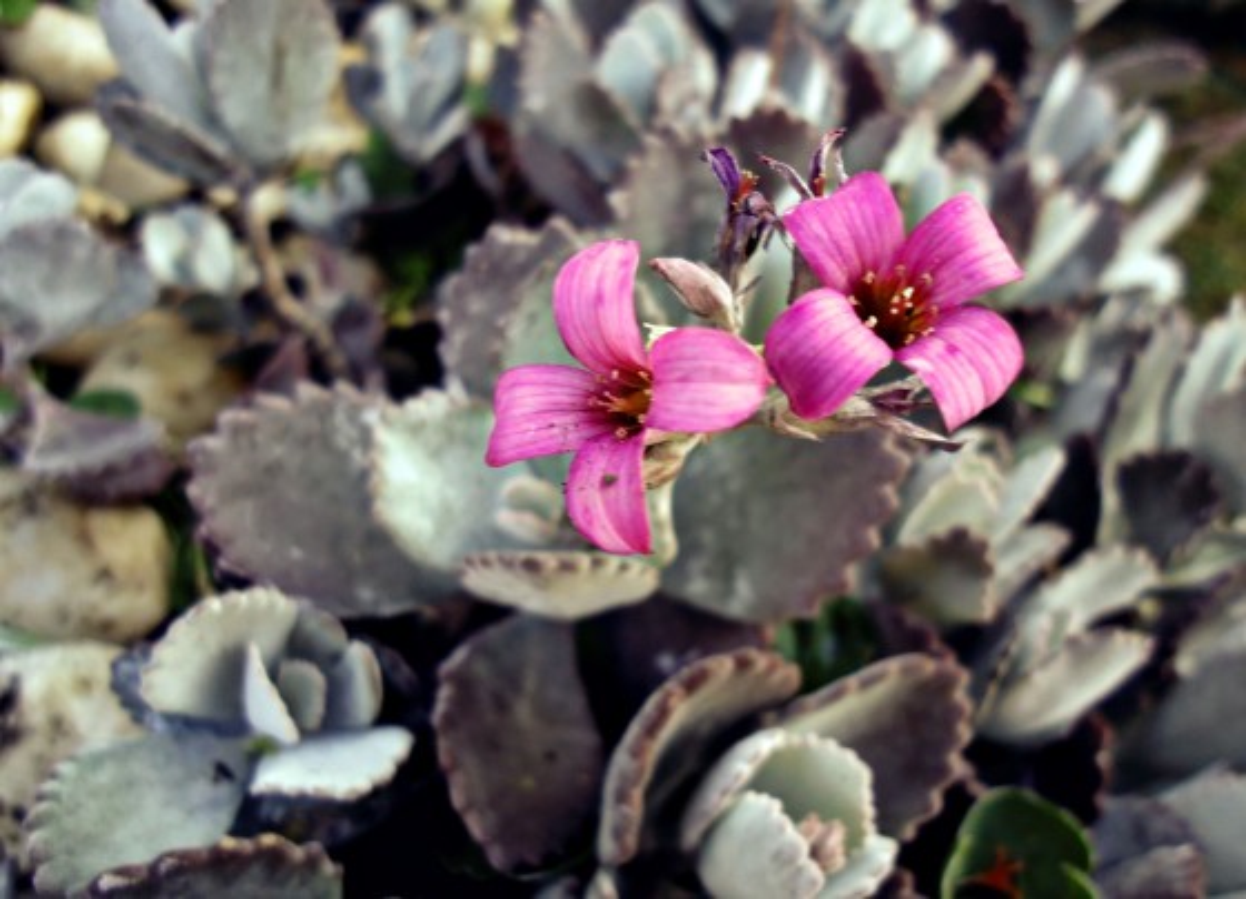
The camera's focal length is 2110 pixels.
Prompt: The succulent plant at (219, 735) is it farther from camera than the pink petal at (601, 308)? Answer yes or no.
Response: Yes.

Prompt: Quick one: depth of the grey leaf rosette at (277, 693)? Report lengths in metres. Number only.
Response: 0.206

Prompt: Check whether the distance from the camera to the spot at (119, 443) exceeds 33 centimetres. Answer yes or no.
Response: No.

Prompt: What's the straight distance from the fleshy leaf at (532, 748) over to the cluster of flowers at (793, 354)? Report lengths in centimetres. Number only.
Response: 6.7

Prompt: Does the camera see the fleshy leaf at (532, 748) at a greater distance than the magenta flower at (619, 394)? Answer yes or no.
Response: Yes.

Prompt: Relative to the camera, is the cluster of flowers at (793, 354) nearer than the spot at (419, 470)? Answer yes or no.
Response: Yes.

